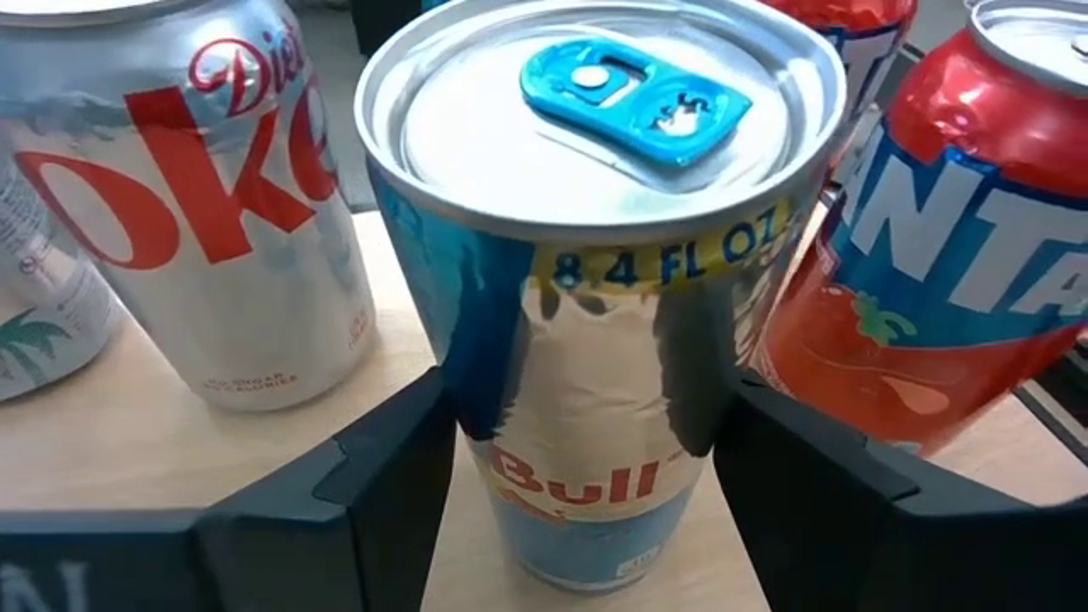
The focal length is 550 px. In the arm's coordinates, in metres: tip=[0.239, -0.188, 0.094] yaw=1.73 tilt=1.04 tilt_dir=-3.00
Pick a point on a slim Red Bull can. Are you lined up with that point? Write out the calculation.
Slim Red Bull can: at (585, 323)
Where the gripper would land if lowered vertically: (594, 396)
Error right in the picture ≈ -0.007 m
Error up in the picture ≈ -0.017 m (as if seen from straight overhead; perspective puts the point's pixel above the landing spot)
Picture right, in the arm's axes = (cos(yaw), sin(yaw)) = (cos(1.73), sin(1.73)) = (-0.159, 0.987)
Picture up, in the arm's axes = (-sin(yaw), cos(yaw)) = (-0.987, -0.159)
Move = error right × picture right + error up × picture up = -0.007 × (-0.159, 0.987) + (-0.017) × (-0.987, -0.159) = (0.018, -0.004) m
Goal = tip + move = (0.239, -0.188) + (0.018, -0.004) = (0.257, -0.192) m
Length of the move = √(0.018² + (-0.004)²) = 0.018 m
Lined up (within 0.02 m)? 0.018 < 0.02, so yes
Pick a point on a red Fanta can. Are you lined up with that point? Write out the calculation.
Red Fanta can: at (920, 238)
Where the gripper would land if lowered vertically: (594, 396)
Error right in the picture ≈ 0.073 m
Error up in the picture ≈ 0.034 m
Picture right, in the arm's axes = (cos(yaw), sin(yaw)) = (cos(1.73), sin(1.73)) = (-0.159, 0.987)
Picture up, in the arm's axes = (-sin(yaw), cos(yaw)) = (-0.987, -0.159)
Move = error right × picture right + error up × picture up = 0.073 × (-0.159, 0.987) + 0.034 × (-0.987, -0.159) = (-0.045, 0.067) m
Goal = tip + move = (0.239, -0.188) + (-0.045, 0.067) = (0.194, -0.121) m
Length of the move = √((-0.045)² + 0.067²) = 0.081 m
Lined up (within 0.02 m)? 0.081 ≥ 0.02, so no
